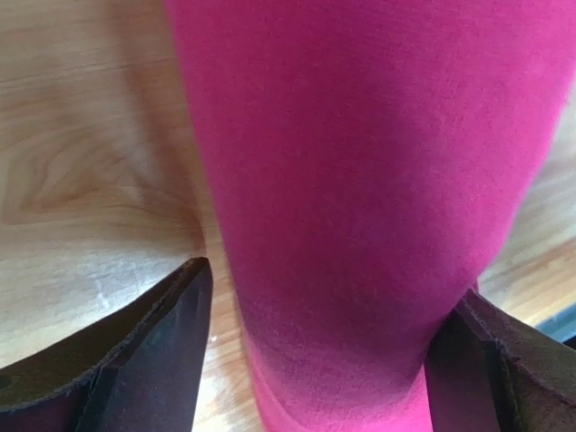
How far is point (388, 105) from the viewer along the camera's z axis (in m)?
0.095

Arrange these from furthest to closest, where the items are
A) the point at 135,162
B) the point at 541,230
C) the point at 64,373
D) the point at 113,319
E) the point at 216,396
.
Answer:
the point at 541,230 > the point at 216,396 > the point at 135,162 > the point at 113,319 > the point at 64,373

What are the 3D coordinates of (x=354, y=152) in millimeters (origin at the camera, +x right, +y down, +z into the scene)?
(11, -11, 100)

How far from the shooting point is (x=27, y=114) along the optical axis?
113 mm

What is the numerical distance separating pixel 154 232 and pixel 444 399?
77 mm

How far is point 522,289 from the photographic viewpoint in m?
0.298

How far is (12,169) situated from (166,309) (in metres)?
0.042

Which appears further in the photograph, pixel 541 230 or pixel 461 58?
pixel 541 230

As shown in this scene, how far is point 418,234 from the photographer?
0.110m

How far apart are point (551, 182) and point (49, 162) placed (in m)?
0.206

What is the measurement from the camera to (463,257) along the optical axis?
11.7cm

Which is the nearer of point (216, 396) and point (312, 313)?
point (312, 313)

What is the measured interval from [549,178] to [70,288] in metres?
0.195

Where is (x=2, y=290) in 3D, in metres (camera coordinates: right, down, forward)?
(-0.062, 0.016, 0.132)

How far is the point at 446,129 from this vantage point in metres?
0.099

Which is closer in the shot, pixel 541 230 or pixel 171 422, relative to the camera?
pixel 171 422

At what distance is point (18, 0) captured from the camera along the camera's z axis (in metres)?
0.101

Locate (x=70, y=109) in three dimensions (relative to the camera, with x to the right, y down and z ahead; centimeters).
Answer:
(-4.3, -2.1, 11.7)

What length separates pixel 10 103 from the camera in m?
0.110

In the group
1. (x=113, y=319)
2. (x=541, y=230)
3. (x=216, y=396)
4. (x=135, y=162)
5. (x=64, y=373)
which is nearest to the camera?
(x=64, y=373)

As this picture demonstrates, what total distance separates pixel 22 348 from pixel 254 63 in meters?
0.095

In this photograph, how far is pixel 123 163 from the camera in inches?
5.14

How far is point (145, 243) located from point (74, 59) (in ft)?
0.165
